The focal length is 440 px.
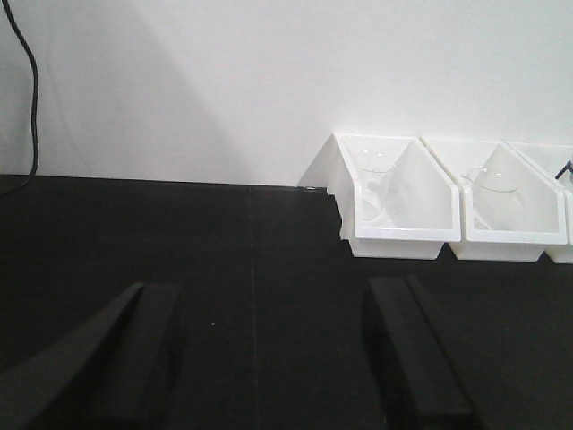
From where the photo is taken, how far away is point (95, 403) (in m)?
0.074

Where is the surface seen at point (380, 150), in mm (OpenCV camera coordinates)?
(181, -79, 774)

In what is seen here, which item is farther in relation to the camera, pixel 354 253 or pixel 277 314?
pixel 354 253

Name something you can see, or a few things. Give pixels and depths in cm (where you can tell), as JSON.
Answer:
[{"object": "bare black table", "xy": [135, 232], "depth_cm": 66.0}, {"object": "black cable", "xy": [35, 99]}]

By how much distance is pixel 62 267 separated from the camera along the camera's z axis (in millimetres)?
584

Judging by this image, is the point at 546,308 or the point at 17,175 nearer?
the point at 546,308

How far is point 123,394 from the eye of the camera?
7.5 centimetres

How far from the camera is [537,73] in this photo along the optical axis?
0.739 metres

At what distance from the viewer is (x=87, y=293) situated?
0.550 metres

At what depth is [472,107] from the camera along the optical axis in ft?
2.502

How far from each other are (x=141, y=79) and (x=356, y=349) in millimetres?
505

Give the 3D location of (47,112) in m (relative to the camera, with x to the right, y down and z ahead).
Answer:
(-0.364, -0.132, 0.711)

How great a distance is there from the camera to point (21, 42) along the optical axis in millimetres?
611

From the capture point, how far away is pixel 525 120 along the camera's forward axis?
78.5 centimetres

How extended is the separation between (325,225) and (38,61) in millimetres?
506

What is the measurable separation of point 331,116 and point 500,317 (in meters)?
0.393

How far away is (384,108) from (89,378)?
0.732m

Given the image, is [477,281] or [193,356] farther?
[477,281]
